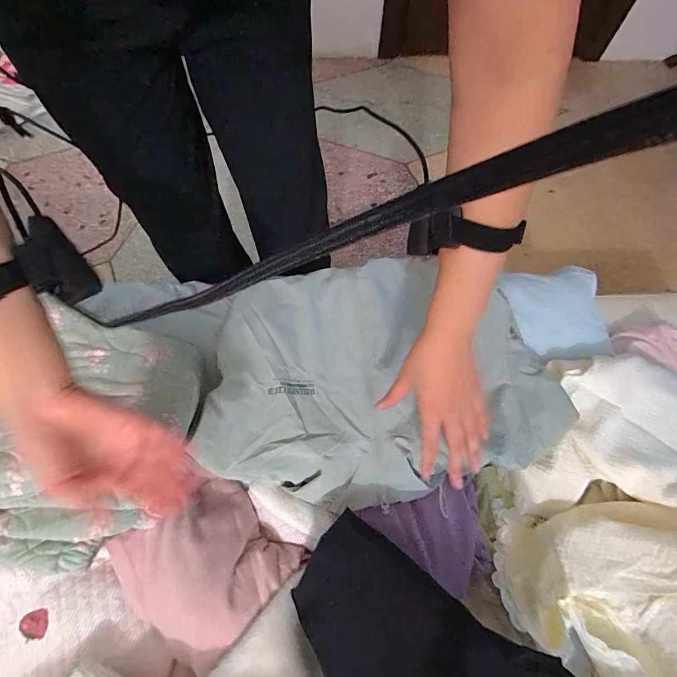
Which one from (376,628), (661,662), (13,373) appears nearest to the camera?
(13,373)

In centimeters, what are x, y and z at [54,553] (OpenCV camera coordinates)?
(-32.7, 24.7, 43.3)

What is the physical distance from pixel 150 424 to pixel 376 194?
1.33m

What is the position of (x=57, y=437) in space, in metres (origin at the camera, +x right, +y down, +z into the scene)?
(-0.230, 0.081, 0.308)

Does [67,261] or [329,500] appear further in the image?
[329,500]

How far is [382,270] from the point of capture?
2.070 ft

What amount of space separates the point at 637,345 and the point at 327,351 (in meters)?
0.68

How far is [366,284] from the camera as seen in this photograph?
24.08 inches

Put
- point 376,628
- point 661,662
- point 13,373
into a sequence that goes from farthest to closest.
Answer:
point 661,662, point 376,628, point 13,373

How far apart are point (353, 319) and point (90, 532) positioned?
0.42 metres

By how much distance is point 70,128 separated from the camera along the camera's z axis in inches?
18.75

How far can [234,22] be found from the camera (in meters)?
0.49

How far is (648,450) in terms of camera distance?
54.1 cm

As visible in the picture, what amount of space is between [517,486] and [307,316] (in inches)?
15.83

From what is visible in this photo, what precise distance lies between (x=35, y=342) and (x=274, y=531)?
357mm

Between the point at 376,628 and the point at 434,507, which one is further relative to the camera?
the point at 434,507

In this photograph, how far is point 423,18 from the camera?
152.4 cm

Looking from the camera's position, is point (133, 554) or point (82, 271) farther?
point (133, 554)

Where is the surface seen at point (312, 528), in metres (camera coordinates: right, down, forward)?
(-0.035, 0.251, 0.497)

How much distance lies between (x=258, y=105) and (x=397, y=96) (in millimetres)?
1568

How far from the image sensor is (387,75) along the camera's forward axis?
176.8 centimetres

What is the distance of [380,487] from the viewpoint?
1.616ft

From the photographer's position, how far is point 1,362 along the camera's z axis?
0.29 meters
